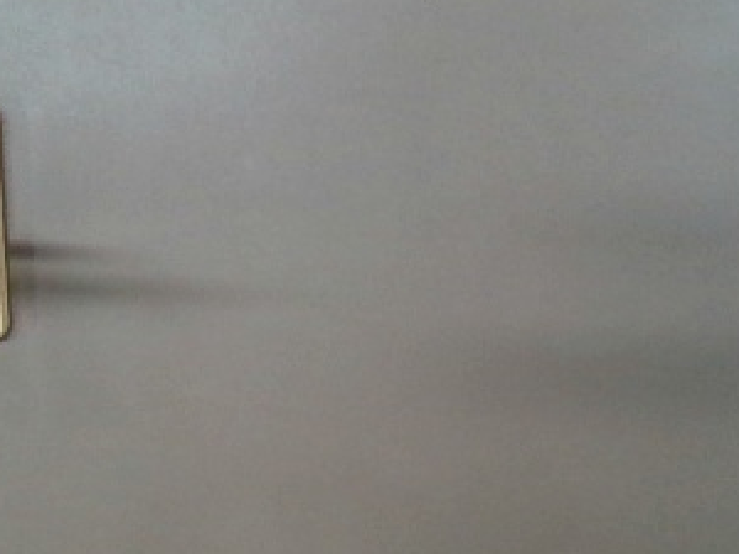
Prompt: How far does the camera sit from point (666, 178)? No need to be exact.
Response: About 24 inches

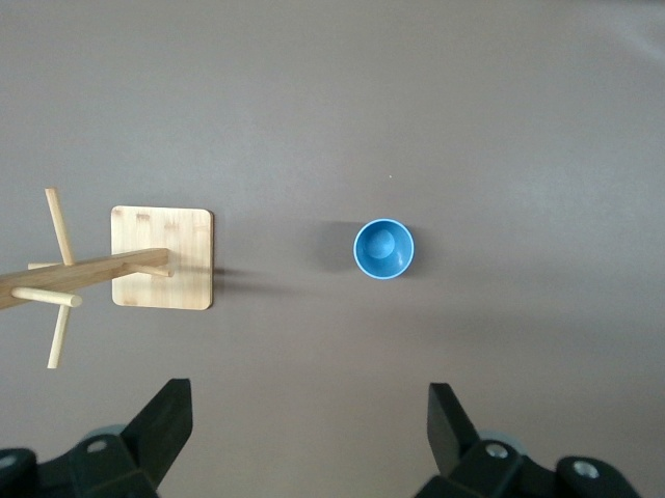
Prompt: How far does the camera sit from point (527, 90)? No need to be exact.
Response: About 24 inches

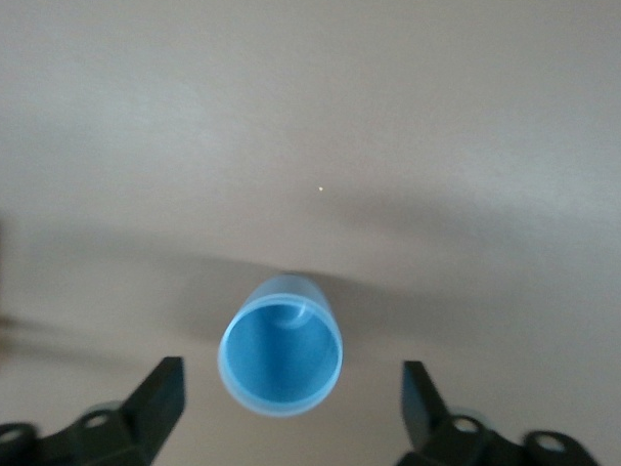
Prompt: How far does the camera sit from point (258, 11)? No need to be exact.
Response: About 12 inches

